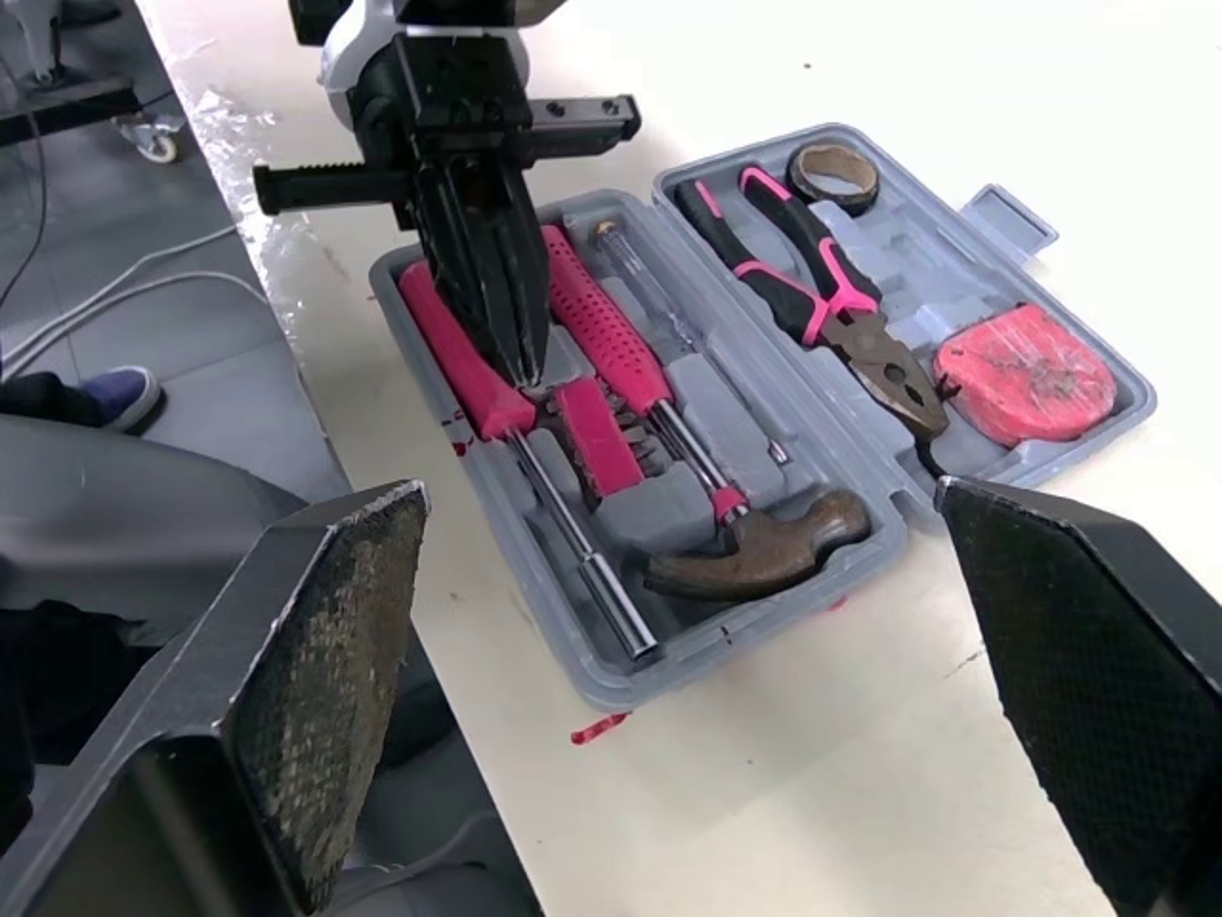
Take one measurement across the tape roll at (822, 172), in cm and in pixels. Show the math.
Physical size: about 4.3 cm
Edge pixels: (789, 162), (878, 189)
Apparent size = sqrt((878 - 789)^2 + (189 - 162)^2) = 93 px
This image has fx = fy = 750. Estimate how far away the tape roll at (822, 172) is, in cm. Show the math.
Depth = focal length * physical size / apparent size = 750 * 4.3 / 93 = 34.7 cm
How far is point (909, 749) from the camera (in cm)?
21.7
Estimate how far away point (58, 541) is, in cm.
32.2
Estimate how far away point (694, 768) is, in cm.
21.1
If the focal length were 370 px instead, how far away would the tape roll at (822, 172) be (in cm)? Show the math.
Depth = focal length * physical size / apparent size = 370 * 4.3 / 93 = 17.1 cm
